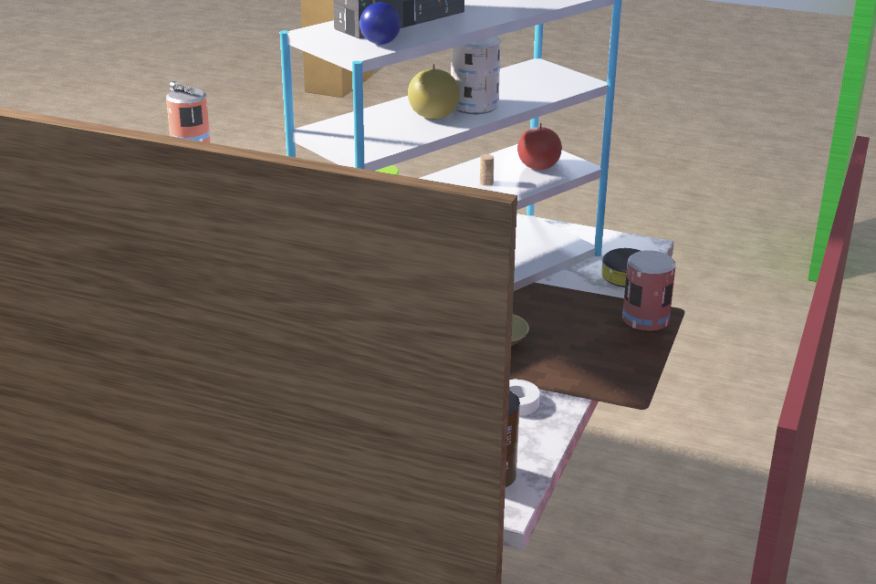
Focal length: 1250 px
1. What's the straight distance from the can at pixel 477,75 over to the cylinder at pixel 486,170?
[A] 1.0 feet
[B] 0.4 feet
[C] 0.7 feet
C
2. Point 392,171 to the ball at pixel 380,23, how far?
[A] 3.1 feet
[B] 1.5 feet
B
3. Depth reading at the cylinder at pixel 486,170?
[A] 3.4 feet
[B] 1.8 feet
[C] 6.7 feet
[D] 0.9 feet
C
